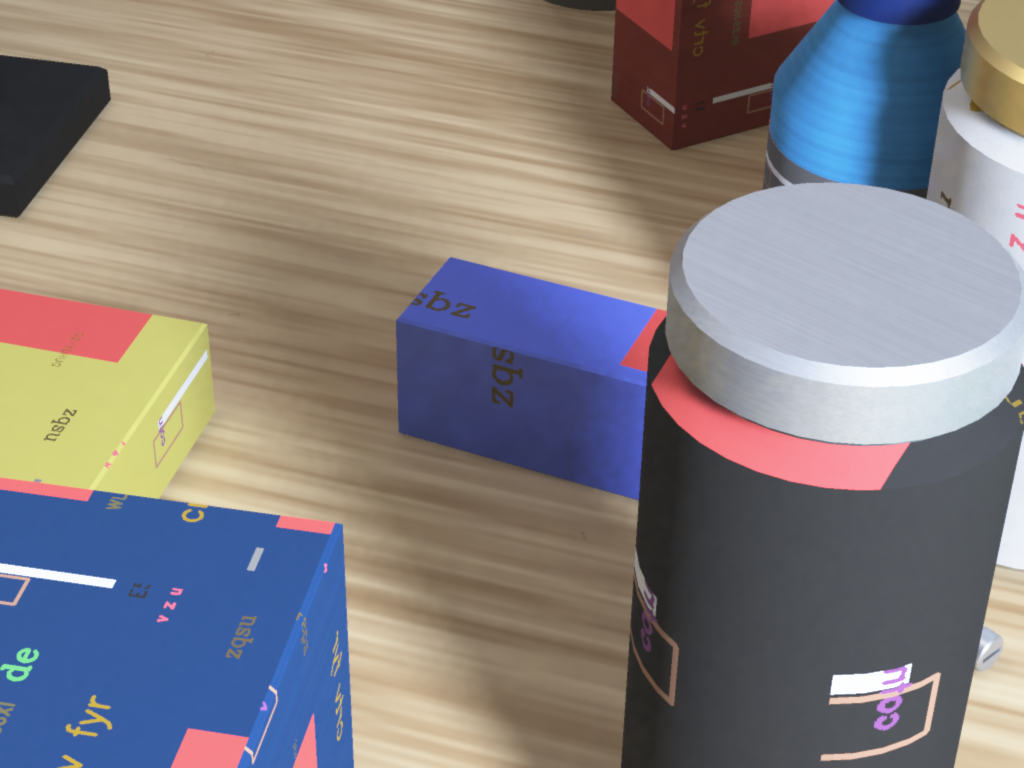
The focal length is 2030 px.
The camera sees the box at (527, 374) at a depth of 0.501m.
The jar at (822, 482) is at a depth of 0.314m.
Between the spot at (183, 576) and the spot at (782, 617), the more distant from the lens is the spot at (782, 617).
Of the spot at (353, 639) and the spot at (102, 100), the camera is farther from the spot at (102, 100).
